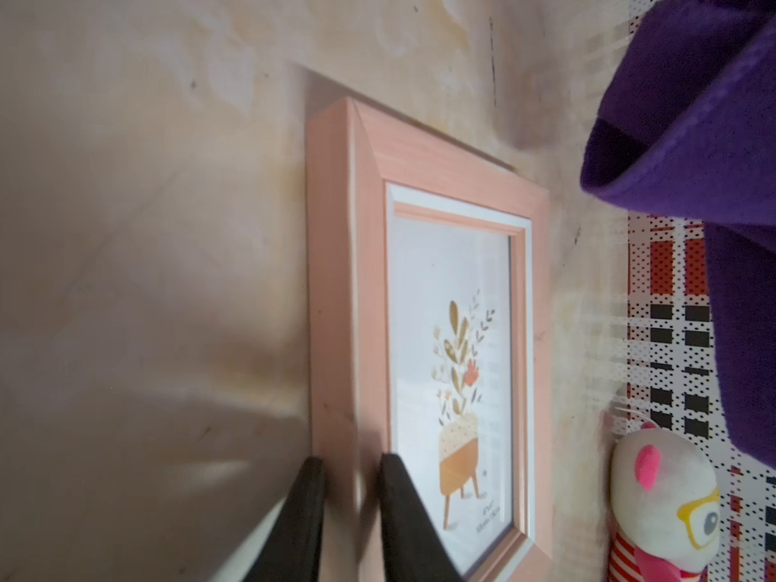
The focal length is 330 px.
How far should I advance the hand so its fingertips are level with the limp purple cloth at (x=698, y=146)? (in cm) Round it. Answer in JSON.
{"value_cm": 6}
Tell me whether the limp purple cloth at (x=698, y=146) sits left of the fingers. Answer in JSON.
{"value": false}
